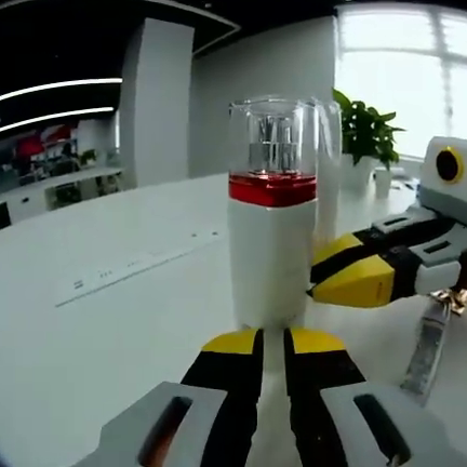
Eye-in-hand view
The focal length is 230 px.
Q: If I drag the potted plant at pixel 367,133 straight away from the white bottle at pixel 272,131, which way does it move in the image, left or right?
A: right
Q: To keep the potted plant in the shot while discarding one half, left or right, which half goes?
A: left
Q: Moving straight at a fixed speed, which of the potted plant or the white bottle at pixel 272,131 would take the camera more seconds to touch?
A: the potted plant
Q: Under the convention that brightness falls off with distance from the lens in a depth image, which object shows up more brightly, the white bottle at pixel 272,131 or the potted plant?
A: the white bottle
